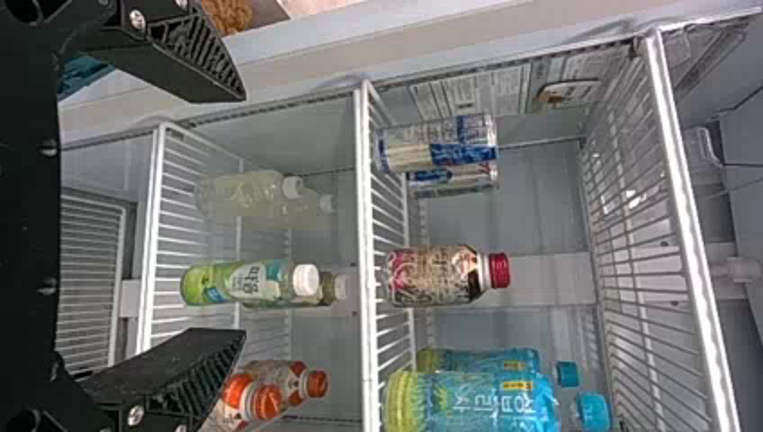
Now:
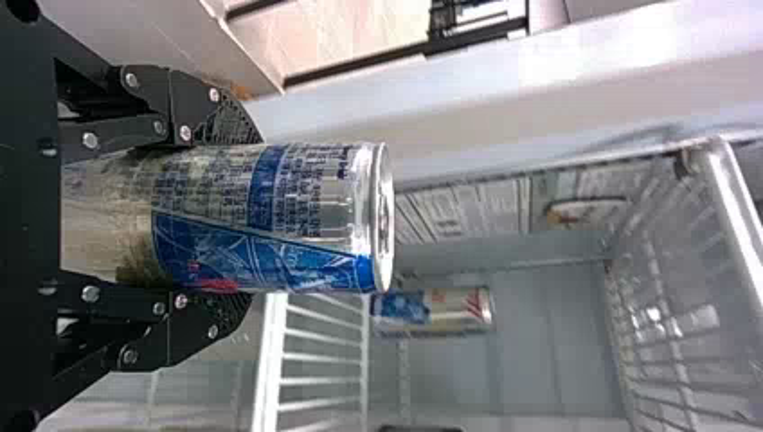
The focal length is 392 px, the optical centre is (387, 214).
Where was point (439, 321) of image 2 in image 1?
[459, 181]
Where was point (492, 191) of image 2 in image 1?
[502, 76]
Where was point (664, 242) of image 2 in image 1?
[620, 109]
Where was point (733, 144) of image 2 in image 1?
[663, 32]
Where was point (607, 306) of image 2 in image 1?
[580, 174]
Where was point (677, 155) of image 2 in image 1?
[631, 42]
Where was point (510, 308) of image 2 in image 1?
[508, 179]
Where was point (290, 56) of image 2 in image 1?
out of view
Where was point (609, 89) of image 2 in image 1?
out of view
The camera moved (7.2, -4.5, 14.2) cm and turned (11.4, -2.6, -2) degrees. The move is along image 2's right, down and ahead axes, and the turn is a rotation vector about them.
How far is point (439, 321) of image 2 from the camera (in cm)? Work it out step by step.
In image 1: (459, 181)
Lens distortion: small
Corrected for the turn = (459, 181) rotated by (-11.4, 2.6, 2) degrees = (478, 262)
Parallax in y = 262 − 321 = -59 px
Pixels from centre = 262 − 214 = 48 px
Depth = (focal length × move down − pixels from centre × move ahead) / parallax = (392 × (-4.5) − 48 × 14.2) / (-59) = (-1764 − 681.6) / (-59) = -2445.6 / (-59) = 41.5 cm
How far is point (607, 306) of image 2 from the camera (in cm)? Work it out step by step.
In image 1: (580, 174)
Lens distortion: small
Corrected for the turn = (580, 174) rotated by (-11.4, 2.6, 2) degrees = (603, 259)
Parallax in y = 259 − 306 = -47 px
Pixels from centre = 259 − 214 = 45 px
Depth = (focal length × move down − pixels from centre × move ahead) / parallax = (392 × (-4.5) − 45 × 14.2) / (-47) = (-1764 − 639) / (-47) = -2403 / (-47) = 51.1 cm
